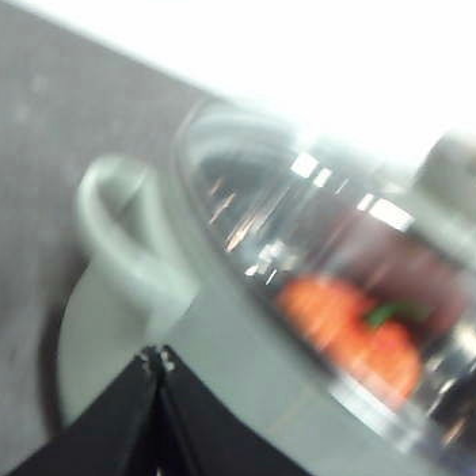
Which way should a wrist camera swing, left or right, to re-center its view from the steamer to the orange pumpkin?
right

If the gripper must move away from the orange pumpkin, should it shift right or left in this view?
left

